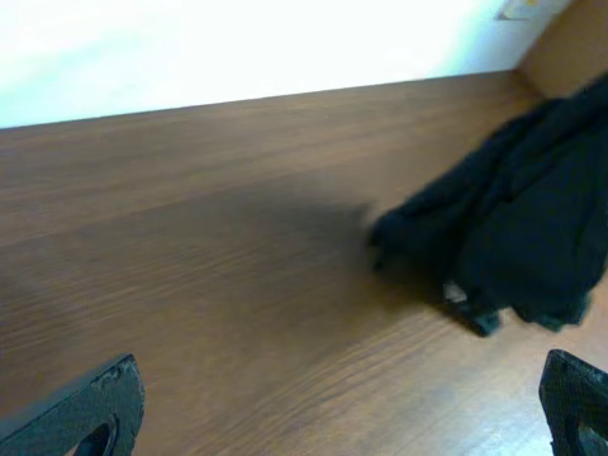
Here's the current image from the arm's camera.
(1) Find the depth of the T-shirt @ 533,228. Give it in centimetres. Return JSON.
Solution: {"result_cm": 33.2}
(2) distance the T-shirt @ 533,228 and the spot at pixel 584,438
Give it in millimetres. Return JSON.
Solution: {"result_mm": 294}
